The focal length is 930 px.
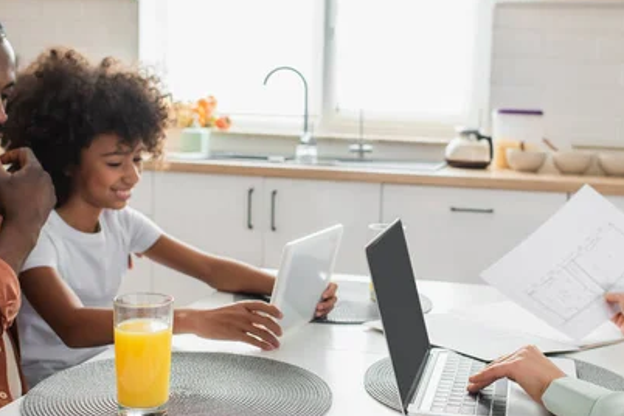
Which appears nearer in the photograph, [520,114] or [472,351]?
[472,351]

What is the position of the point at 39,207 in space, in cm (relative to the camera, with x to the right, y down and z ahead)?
(-44, 0, 154)

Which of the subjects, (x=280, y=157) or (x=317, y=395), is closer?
(x=317, y=395)

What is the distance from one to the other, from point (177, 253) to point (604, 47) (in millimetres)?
2248

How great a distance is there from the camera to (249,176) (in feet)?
11.5

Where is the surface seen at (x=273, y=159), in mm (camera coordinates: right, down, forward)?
(-159, -205, 3949)

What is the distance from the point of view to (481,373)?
1268 mm

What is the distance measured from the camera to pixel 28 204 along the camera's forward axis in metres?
1.53

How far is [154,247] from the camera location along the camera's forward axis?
2.20m

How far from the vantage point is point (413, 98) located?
4.05m

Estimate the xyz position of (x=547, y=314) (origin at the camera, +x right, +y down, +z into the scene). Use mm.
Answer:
(415, 188, 1622)

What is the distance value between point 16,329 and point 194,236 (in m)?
1.96

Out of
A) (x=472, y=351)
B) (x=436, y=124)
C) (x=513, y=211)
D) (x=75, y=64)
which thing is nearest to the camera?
(x=472, y=351)

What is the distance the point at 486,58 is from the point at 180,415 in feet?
9.67

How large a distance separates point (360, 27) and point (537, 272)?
8.45ft

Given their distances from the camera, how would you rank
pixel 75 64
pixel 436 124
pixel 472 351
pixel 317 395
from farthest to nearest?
pixel 436 124
pixel 75 64
pixel 472 351
pixel 317 395

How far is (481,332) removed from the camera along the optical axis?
1.65m

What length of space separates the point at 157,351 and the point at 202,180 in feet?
7.81

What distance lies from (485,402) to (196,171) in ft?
7.93

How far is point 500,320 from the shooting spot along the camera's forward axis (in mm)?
1764

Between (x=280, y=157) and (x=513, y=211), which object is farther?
(x=280, y=157)

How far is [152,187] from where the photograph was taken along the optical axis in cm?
360

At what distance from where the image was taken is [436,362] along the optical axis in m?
1.45
